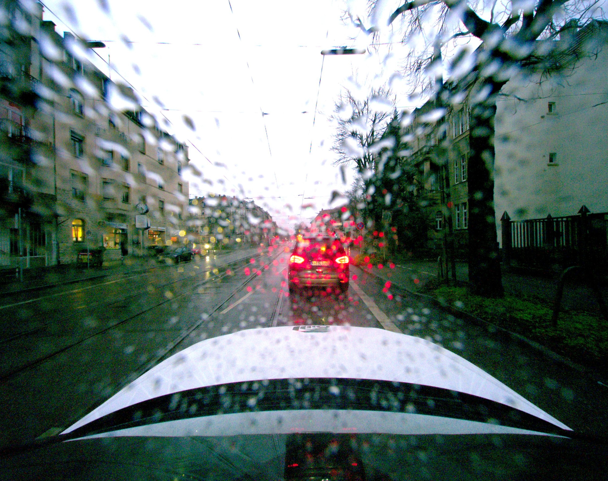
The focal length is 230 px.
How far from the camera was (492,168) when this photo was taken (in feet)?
17.7

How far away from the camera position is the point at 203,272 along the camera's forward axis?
39.2ft

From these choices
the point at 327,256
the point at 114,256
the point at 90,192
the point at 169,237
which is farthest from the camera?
the point at 169,237

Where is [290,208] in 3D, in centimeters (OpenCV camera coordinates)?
(-377, -628, 4772)

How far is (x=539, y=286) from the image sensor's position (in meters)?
6.46

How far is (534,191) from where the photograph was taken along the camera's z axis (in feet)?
56.5

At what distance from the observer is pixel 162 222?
3023 cm

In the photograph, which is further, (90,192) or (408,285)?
(90,192)

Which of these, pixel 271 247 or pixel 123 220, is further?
pixel 271 247

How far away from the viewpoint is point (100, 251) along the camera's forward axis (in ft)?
53.7

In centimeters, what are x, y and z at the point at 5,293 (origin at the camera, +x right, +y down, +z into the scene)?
(-1076, 189, 808)

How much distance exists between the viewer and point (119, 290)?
26.0 feet

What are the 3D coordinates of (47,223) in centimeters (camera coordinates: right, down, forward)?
(-1877, -111, 1635)

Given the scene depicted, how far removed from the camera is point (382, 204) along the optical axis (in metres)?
19.3

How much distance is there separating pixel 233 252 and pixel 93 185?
33.1 m

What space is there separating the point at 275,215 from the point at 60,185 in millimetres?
32293

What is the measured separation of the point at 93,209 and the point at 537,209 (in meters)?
36.2

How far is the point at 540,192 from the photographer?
56.6ft

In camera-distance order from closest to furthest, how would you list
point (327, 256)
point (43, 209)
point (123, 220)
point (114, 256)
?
point (327, 256)
point (43, 209)
point (114, 256)
point (123, 220)

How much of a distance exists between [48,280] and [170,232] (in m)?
23.1

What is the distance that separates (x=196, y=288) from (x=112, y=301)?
218 centimetres

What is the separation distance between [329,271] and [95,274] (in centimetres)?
1403

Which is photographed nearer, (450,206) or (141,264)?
(450,206)
